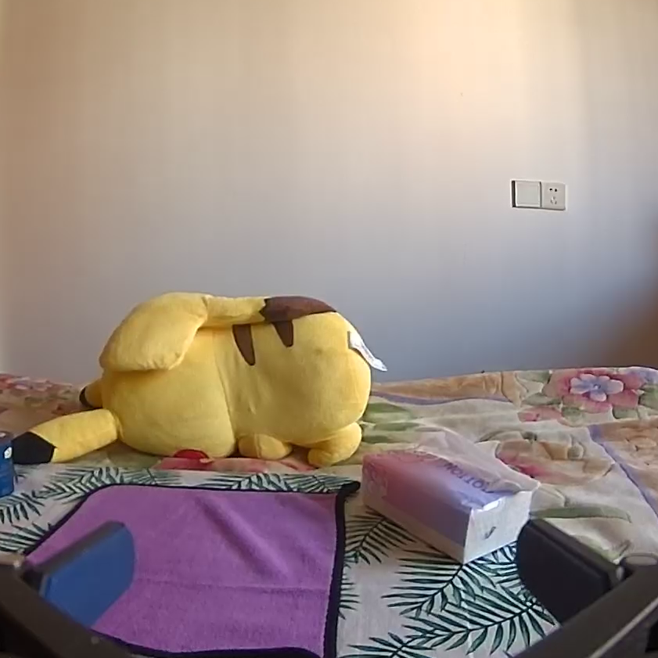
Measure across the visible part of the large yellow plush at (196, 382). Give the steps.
Physical size ≈ 21.6 cm
Edge pixels: (196, 449), (198, 294)
Size in pixels = √((198 − 196)² + (449 − 294)²) = 155 px
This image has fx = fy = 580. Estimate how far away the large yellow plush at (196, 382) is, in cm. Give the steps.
Depth = focal length × physical size / size in pixels = 580 × 21.6 / 155 = 80.8 cm
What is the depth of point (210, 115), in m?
1.65
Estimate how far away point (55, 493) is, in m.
0.61
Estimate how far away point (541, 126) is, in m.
1.57
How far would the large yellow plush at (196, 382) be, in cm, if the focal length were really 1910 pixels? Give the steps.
Depth = focal length × physical size / size in pixels = 1910 × 21.6 / 155 = 266.2 cm
